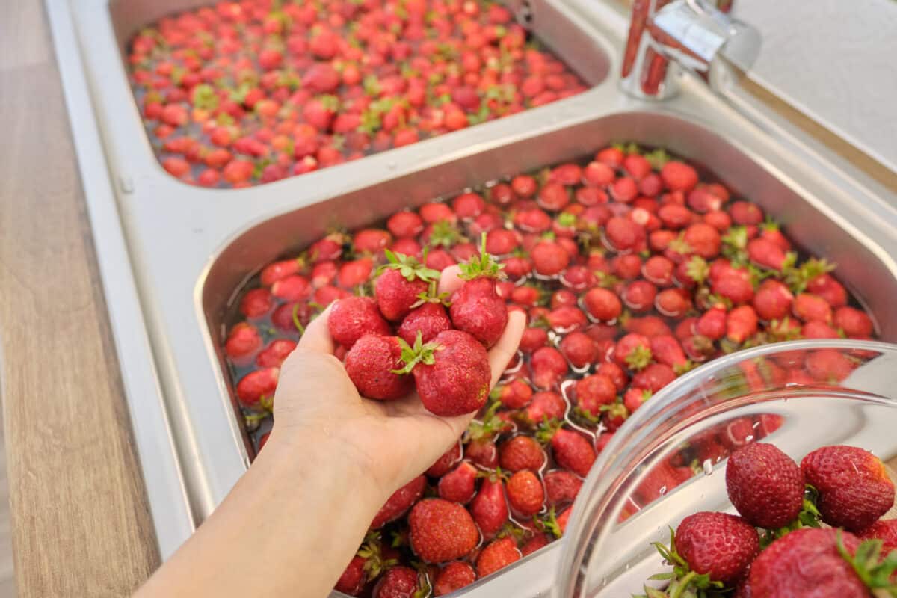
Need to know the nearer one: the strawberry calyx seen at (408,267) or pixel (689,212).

The strawberry calyx seen at (408,267) is nearer.

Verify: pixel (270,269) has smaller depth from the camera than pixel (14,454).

no

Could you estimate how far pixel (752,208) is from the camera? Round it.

Estimated at 45 centimeters.

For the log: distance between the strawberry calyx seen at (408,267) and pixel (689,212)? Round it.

approx 20 centimeters

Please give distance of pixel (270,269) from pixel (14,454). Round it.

About 15 centimeters.

